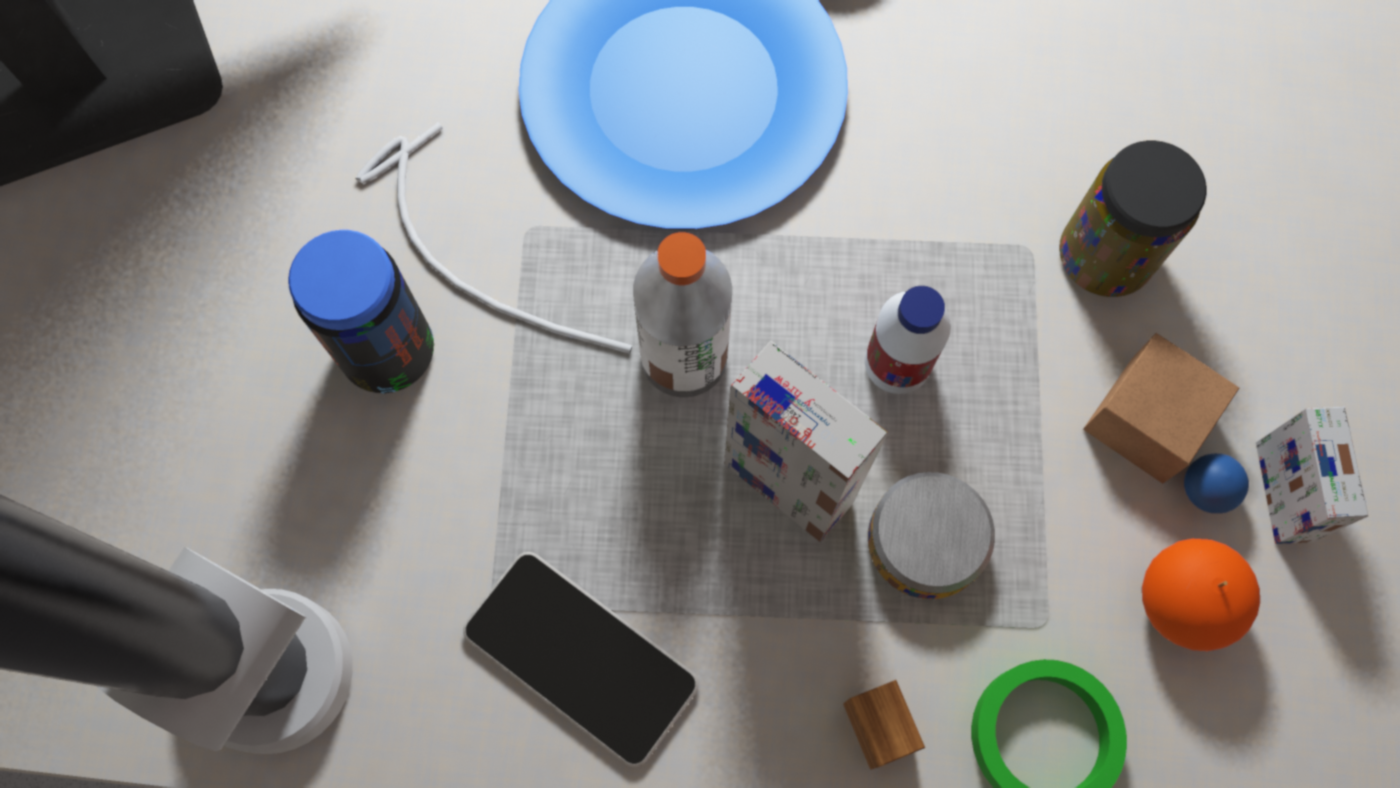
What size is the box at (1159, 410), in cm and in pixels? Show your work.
Physical size: about 8.5 cm
Endpoints: (1127, 459), (1195, 358)
Apparent size = sqrt((1195 - 1127)^2 + (459 - 358)^2) = 122 px
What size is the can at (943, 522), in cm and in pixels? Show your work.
Physical size: about 8.8 cm
Endpoints: (886, 580), (975, 491)
Apparent size = sqrt((975 - 886)^2 + (580 - 491)^2) = 126 px
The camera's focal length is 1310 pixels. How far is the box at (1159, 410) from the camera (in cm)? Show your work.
Depth = focal length * physical size / apparent size = 1310 * 8.5 / 122 = 91.3 cm
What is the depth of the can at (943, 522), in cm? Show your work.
Depth = focal length * physical size / apparent size = 1310 * 8.8 / 126 = 91.5 cm
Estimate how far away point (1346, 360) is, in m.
0.98
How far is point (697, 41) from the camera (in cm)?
105.6
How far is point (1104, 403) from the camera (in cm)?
93.0
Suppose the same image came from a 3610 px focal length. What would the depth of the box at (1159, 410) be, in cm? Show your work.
Depth = focal length * physical size / apparent size = 3610 * 8.5 / 122 = 251.5 cm
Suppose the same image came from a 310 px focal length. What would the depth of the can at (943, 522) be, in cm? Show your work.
Depth = focal length * physical size / apparent size = 310 * 8.8 / 126 = 21.7 cm
